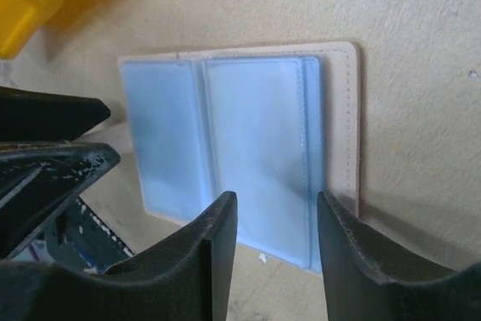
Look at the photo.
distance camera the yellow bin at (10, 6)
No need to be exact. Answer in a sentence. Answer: Seen from the camera, the yellow bin lies at a depth of 23 centimetres.
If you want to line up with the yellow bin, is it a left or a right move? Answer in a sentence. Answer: The lateral correction needed for the yellow bin is to the left.
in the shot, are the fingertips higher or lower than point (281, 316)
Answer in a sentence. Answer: In the shot, the fingertips appear higher than point (281, 316).
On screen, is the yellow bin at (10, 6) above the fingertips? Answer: Yes.
